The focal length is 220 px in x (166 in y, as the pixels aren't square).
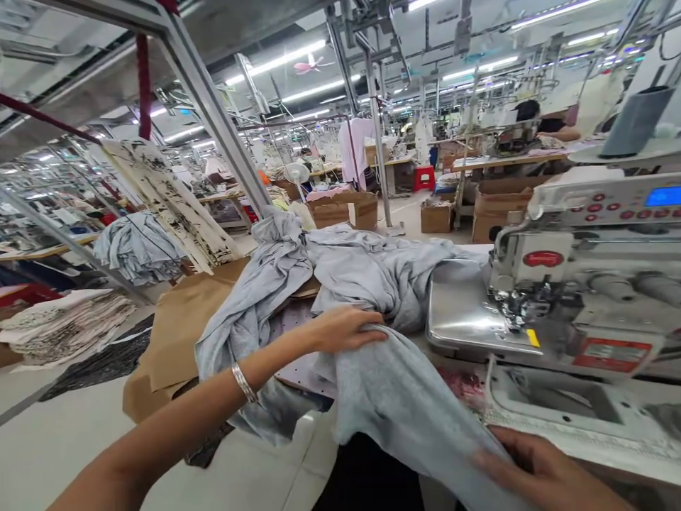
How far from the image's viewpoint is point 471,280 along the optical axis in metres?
0.37

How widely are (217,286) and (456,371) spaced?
2.043 feet

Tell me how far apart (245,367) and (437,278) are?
1.091 feet

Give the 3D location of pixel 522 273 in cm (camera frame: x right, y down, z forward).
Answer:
(20.4, 2.6, 25.3)

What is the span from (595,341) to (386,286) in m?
0.25

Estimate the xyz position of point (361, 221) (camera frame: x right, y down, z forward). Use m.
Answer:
(0.200, -0.436, 2.162)

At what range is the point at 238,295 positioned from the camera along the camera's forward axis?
460 mm

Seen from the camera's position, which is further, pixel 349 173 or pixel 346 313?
pixel 349 173

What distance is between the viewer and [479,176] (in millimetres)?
1882

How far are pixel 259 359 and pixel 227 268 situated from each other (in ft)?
1.69

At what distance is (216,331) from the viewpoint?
1.276ft

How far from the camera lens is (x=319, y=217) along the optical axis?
218.0 cm

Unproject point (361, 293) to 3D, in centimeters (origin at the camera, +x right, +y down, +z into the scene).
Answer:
(3.6, 8.4, 37.3)

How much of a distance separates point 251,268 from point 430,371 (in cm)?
47.3

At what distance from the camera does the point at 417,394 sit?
0.28 metres

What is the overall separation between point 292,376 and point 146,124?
2.338 ft

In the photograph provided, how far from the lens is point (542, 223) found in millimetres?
223

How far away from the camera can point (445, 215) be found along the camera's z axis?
6.823 ft

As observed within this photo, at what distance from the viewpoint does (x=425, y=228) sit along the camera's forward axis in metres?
2.23
